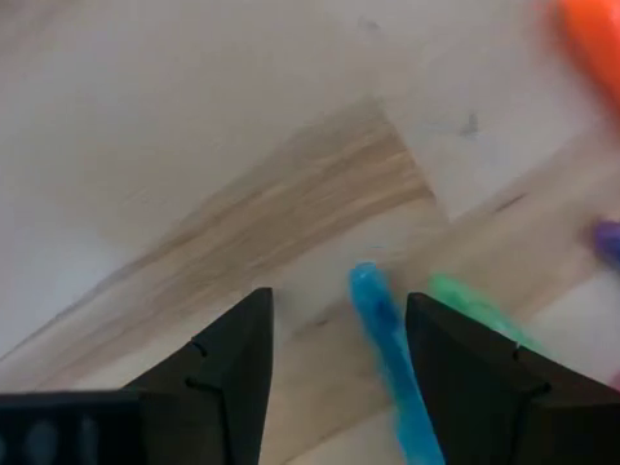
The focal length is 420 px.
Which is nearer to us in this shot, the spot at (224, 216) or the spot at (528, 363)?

the spot at (528, 363)

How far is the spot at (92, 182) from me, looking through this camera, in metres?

0.096 m

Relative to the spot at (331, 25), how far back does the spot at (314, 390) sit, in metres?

0.040 m

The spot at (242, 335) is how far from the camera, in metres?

0.078 m

